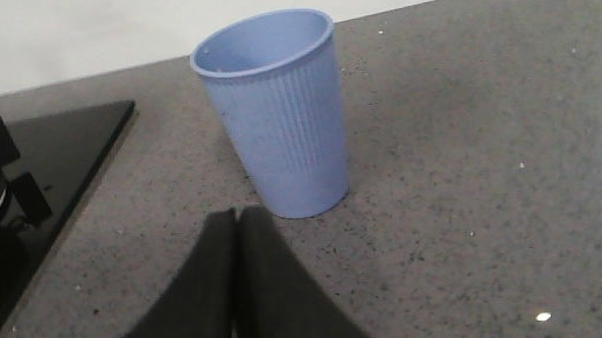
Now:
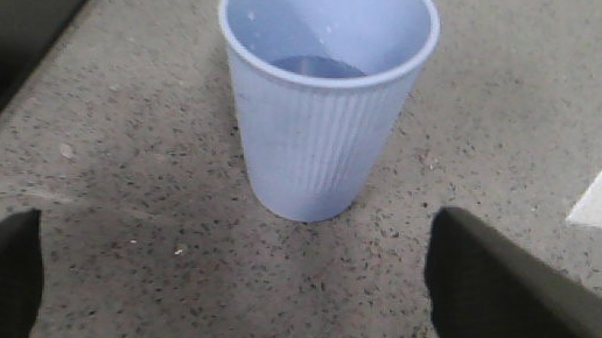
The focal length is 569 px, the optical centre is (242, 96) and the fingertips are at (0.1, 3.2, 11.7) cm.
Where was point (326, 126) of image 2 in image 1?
[282, 105]
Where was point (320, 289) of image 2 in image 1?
[333, 252]
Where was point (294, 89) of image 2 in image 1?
[247, 82]
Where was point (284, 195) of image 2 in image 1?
[283, 190]
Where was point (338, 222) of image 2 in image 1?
[338, 208]
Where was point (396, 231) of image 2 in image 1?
[383, 200]
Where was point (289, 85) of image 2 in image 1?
[243, 80]
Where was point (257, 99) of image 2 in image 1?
[231, 108]
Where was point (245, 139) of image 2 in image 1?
[242, 155]
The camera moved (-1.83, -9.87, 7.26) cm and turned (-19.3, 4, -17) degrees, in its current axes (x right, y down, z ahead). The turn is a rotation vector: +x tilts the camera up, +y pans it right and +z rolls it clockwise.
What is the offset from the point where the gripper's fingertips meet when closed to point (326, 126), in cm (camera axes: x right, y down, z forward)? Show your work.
Same point in image 1: (282, 105)
Lens distortion: small
Without the rotation = (282, 105) rotated by (19.3, -4, 17) degrees = (268, -84)
Shift in y = -84 - 126 = -210 px
Pixels from centre = -84 - 96 = -180 px
Depth = (focal length * move down - pixels from centre * move ahead) / shift = (569 * (-9.87) - (-180) * 7.26) / (-210) = (-5616.03 - (-1306.8)) / (-210) = -4309.23 / (-210) = 20.5 cm
Right of the camera = (x - centre x) * depth / focal length = (326 - 242) * 20.5 / 569 = 3.0 cm
Down from the camera = (y - centre y) * depth / focal length = (126 - 96) * 20.5 / 569 = 1.1 cm
From the fingertips = (right, down, depth) - fingertips = (3.0, 1.1, 20.5) - (0.1, 3.2, 11.7) = (2.9, -2.1, 8.8) cm
Between the fingers? no
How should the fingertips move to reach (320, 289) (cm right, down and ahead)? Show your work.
Same point in image 1: (333, 252)
Lens distortion: small
Without the rotation = (333, 252) rotated by (19.3, -4, 17) degrees = (271, 72)
Shift in y = 72 - 289 = -217 px
Pixels from centre = 72 - 96 = -24 px
Depth = (focal length * move down - pixels from centre * move ahead) / shift = (569 * (-9.87) - (-24) * 7.26) / (-217) = (-5616.03 - (-174.24)) / (-217) = -5441.79 / (-217) = 25.1 cm
Right of the camera = (x - centre x) * depth / focal length = (320 - 242) * 25.1 / 569 = 3.4 cm
Down from the camera = (y - centre y) * depth / focal length = (289 - 96) * 25.1 / 569 = 8.5 cm
From the fingertips = (right, down, depth) - fingertips = (3.4, 8.5, 25.1) - (0.1, 3.2, 11.7) = (3.3, 5.3, 13.4) cm
Between the fingers? no
